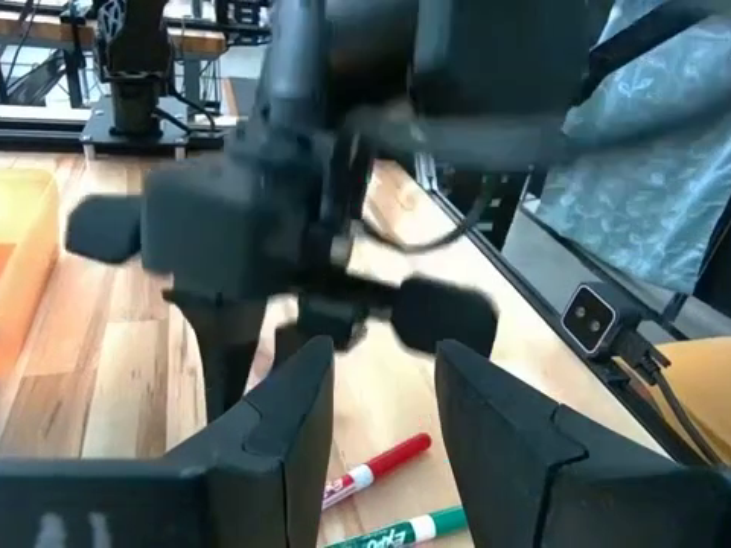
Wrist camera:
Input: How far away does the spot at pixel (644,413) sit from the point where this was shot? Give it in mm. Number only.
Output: 361
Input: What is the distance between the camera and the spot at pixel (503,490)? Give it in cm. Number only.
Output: 7.4
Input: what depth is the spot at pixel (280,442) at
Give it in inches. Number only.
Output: 2.4
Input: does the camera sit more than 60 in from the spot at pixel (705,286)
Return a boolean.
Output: true
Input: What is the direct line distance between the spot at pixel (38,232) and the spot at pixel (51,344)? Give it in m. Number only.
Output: 0.085
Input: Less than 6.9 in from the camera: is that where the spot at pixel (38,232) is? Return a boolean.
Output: false
